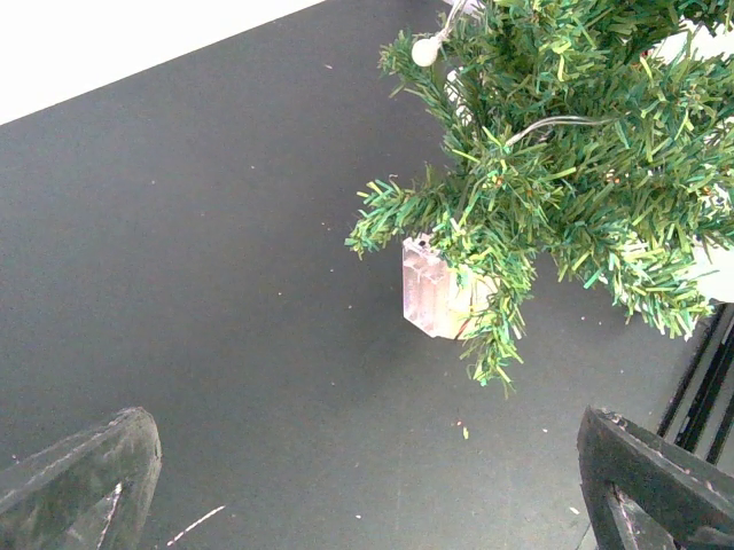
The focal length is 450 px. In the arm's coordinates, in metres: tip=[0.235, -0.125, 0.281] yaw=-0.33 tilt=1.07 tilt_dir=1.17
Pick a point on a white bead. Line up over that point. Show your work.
White bead: pixel (424, 52)
Going straight down, the gripper lands at: (326, 548)
Error right in the image ≈ 0.030 m
Error up in the image ≈ 0.213 m
Image right, in the arm's axes = (cos(yaw), sin(yaw)) = (cos(-0.33), sin(-0.33)) = (0.946, -0.324)
Image up, in the arm's axes = (-sin(yaw), cos(yaw)) = (0.324, 0.946)
Move = error right · image right + error up · image up = 0.030 · (0.946, -0.324) + 0.213 · (0.324, 0.946) = (0.097, 0.192) m
Goal = tip + move = (0.235, -0.125) + (0.097, 0.192) = (0.332, 0.067) m
Length of the move = √(0.097² + 0.192²) = 0.215 m
Lined up already (within 0.02 m)? 0.215 ≥ 0.02, so no
